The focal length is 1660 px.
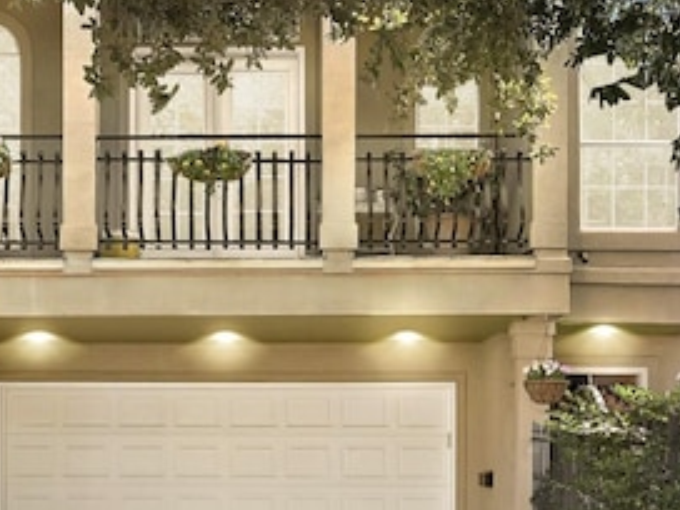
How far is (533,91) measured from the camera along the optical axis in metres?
10.7

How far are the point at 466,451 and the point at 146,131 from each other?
425cm

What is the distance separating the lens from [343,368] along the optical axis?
51.8ft

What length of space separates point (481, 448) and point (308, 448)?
5.43ft

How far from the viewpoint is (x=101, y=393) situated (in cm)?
1588

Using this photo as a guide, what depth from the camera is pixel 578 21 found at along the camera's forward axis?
373 inches

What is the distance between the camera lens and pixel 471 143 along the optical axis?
15.0m

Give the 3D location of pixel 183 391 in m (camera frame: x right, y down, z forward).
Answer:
(-1.49, 1.30, 15.86)

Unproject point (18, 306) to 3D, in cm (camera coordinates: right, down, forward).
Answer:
(-263, 42, 1370)

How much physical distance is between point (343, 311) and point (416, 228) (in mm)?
1536

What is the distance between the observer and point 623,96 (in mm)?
8826

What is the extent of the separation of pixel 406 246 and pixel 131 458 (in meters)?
3.58

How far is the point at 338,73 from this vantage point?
44.9 feet

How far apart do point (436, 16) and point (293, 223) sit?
5199mm

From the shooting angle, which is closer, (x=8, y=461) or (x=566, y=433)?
(x=566, y=433)

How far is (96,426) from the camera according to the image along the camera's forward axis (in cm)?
1588

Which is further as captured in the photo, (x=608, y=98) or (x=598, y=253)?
(x=598, y=253)

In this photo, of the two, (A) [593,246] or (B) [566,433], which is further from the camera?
(A) [593,246]

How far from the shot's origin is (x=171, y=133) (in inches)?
602

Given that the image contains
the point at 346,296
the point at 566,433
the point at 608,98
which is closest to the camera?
the point at 608,98

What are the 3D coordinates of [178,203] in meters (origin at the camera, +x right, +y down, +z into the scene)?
(-1.46, -0.46, 15.08)

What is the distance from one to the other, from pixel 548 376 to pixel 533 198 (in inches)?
61.1

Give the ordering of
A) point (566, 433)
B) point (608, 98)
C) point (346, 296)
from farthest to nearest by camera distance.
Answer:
point (346, 296)
point (566, 433)
point (608, 98)
